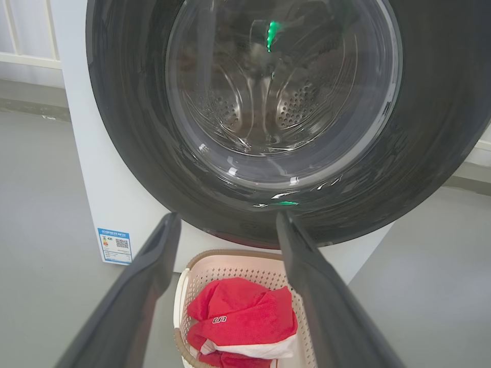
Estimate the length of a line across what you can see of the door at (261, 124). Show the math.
True size ≈ 46.3 cm
Endpoints: (104, 124), (487, 124)
Size in pixels = 487 - 104 = 383 px
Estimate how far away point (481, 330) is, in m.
0.583
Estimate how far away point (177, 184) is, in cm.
39.7
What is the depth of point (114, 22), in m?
0.288
